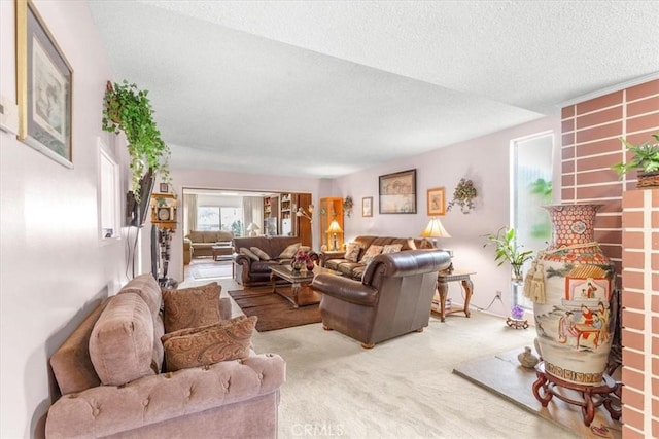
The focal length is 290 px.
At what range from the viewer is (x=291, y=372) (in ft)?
7.85

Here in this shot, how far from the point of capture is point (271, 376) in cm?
126

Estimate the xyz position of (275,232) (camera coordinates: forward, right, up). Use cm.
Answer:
(1017, -188, -46)

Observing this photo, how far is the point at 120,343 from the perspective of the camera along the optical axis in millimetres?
1029

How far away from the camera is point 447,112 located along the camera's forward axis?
312 centimetres

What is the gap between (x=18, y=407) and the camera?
804 millimetres

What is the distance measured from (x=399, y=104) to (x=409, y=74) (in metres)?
0.95

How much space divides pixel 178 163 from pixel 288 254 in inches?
111

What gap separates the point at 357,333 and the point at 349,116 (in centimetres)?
228

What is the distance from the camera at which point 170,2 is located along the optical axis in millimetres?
1307

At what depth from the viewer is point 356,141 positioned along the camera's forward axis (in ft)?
13.9

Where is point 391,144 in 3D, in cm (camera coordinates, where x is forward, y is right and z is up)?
(439, 93, 113)

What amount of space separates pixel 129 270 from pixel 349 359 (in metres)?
2.11

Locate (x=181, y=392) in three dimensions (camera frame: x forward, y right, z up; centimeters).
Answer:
(110, -56, -65)

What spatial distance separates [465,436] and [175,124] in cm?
393

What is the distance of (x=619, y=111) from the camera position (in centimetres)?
204

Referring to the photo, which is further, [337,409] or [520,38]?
[337,409]

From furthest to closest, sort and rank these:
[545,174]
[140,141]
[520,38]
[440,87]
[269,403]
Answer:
1. [545,174]
2. [440,87]
3. [140,141]
4. [520,38]
5. [269,403]

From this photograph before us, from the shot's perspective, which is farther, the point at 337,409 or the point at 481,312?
the point at 481,312

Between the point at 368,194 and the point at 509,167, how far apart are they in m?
3.03

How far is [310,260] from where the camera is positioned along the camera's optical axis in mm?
4695

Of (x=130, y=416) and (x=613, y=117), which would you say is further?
(x=613, y=117)

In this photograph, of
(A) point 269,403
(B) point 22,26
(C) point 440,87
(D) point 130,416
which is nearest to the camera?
(B) point 22,26
